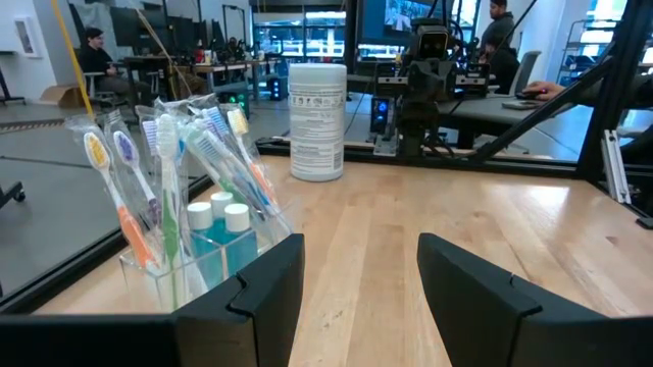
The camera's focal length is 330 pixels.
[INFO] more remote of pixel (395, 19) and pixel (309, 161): pixel (395, 19)
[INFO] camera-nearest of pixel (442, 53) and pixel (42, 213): pixel (442, 53)
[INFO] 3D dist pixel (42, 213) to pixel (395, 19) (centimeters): 260
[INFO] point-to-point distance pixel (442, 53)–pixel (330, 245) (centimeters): 37
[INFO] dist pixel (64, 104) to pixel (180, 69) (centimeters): 224
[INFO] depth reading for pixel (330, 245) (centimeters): 42
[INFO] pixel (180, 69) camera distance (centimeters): 446
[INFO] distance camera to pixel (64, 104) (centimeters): 512
